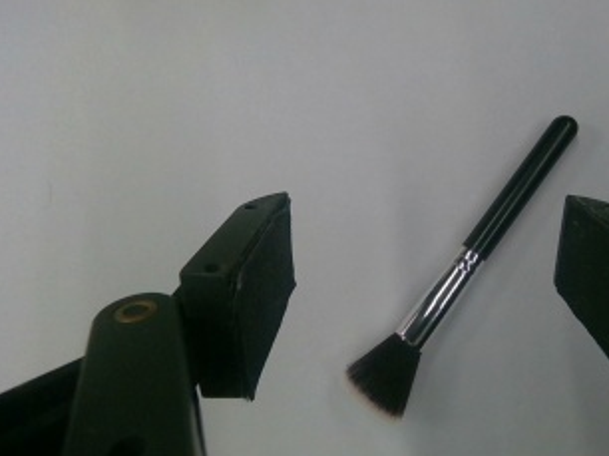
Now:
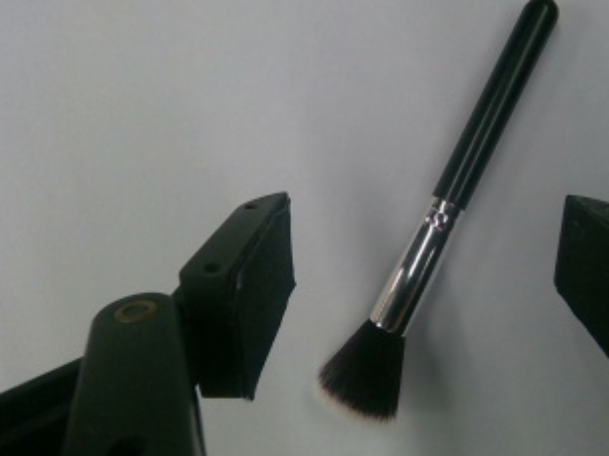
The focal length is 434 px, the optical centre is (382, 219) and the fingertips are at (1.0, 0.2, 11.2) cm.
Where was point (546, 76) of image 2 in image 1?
[562, 174]
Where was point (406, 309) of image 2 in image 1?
[427, 329]
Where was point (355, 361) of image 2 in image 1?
[379, 362]
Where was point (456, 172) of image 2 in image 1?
[483, 230]
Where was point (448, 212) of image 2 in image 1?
[473, 259]
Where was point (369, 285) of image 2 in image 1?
[400, 306]
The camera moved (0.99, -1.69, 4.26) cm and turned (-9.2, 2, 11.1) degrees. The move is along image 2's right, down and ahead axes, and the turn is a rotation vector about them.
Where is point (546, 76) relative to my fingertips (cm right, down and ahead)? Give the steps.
Match in image 1: (562, 174)
Lens distortion: small
Without the rotation = (562, 174) rotated by (9.2, -2, -11.1) degrees = (532, 70)
Shift in x = 532 - 546 = -14 px
Pixels from centre = 532 - 382 = 150 px
Depth = (focal length × move right - pixels from centre × move ahead) / shift = (434 × 0.99 - 150 × 4.26) / (-14) = (429.66 - 639) / (-14) = -209.34 / (-14) = 15.0 cm
Right of the camera = (x - centre x) × depth / focal length = (546 - 382) × 15.0 / 434 = 5.7 cm
Down from the camera = (y - centre y) × depth / focal length = (76 - 219) × 15.0 / 434 = -4.9 cm
Offset = (right, down, depth) - fingertips = (5.7, -4.9, 15.0) - (1.0, 0.2, 11.2) = (4.7, -5.1, 3.8) cm
Is that point where the fingertips would close? no
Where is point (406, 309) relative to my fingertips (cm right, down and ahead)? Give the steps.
Match in image 1: (427, 329)
Lens distortion: small
Without the rotation = (427, 329) rotated by (9.2, -2, -11.1) degrees = (424, 248)
Shift in y = 248 - 309 = -61 px
Pixels from centre = 248 - 219 = 29 px
Depth = (focal length × move down - pixels from centre × move ahead) / shift = (434 × (-1.69) - 29 × 4.26) / (-61) = (-733.46 - 123.54) / (-61) = -857 / (-61) = 14.0 cm
Right of the camera = (x - centre x) × depth / focal length = (406 - 382) × 14.0 / 434 = 0.8 cm
Down from the camera = (y - centre y) × depth / focal length = (309 - 219) × 14.0 / 434 = 2.9 cm
Offset = (right, down, depth) - fingertips = (0.8, 2.9, 14.0) - (1.0, 0.2, 11.2) = (-0.2, 2.7, 2.8) cm
Is that point where the fingertips would close? no
